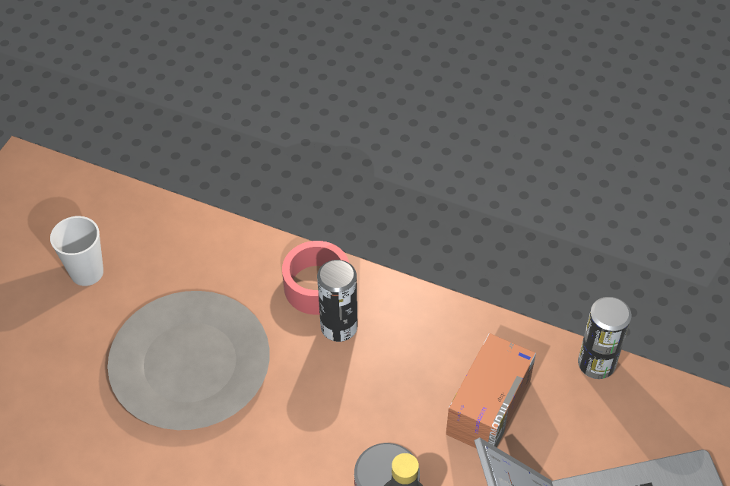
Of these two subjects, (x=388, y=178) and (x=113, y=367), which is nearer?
(x=113, y=367)

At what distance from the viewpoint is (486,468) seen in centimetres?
141.7

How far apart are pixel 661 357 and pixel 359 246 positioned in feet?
2.461

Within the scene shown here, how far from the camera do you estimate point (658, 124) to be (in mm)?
3162

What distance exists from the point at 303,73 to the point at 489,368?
5.940 ft

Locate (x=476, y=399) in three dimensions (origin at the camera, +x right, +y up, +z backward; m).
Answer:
(0.145, -0.203, -1.586)

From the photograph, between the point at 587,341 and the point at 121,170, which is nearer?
the point at 587,341

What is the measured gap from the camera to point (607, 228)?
9.730 ft

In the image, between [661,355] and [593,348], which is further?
[661,355]

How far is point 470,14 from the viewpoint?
3410mm

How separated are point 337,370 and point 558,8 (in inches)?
78.73

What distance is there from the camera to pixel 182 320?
1.744m

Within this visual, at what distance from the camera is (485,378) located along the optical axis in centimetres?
160.4

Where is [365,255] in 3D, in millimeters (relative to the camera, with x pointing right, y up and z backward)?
(1, -30, -2922)

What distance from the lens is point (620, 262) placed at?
2.905 m

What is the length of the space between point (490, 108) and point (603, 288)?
0.619m

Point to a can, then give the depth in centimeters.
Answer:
[604,337], 160.0 centimeters

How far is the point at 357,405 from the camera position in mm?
1668
